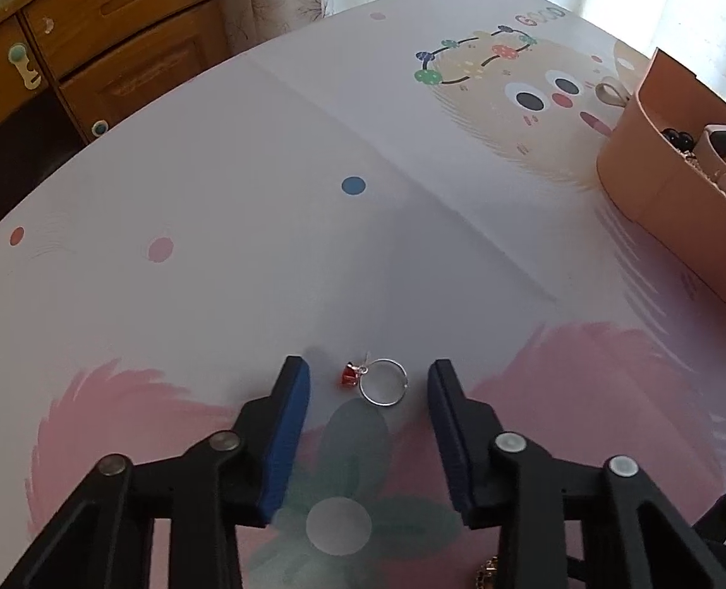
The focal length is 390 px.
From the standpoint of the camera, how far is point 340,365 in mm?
135

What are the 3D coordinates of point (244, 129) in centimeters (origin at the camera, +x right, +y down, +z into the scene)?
(-6.4, -8.7, 18.6)

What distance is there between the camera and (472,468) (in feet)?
0.24

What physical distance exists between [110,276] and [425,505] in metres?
0.16

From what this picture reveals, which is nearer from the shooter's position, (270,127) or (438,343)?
(438,343)

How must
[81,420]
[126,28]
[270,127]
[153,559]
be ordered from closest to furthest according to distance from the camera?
[153,559], [81,420], [270,127], [126,28]

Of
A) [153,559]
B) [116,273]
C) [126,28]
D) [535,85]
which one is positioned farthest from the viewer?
[126,28]

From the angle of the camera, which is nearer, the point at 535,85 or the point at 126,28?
the point at 535,85

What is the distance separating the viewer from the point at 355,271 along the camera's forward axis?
5.94 inches

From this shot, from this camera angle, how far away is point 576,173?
0.17 metres

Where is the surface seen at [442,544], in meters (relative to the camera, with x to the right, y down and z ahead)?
(0.026, 0.084, 0.108)

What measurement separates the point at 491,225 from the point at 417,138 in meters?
0.06

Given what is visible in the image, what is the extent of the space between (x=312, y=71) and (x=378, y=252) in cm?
13.7

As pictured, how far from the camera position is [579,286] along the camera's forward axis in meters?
0.15

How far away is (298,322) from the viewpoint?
0.14 meters

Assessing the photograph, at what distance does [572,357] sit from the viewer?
0.14 meters

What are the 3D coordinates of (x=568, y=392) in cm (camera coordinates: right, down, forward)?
(7.7, 3.8, 12.9)

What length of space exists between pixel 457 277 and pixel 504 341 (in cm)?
3.1

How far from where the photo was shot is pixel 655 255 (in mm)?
154

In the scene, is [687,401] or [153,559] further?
[687,401]

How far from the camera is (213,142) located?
18.2cm

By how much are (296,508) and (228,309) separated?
0.08 m

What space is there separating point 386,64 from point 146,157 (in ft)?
0.51
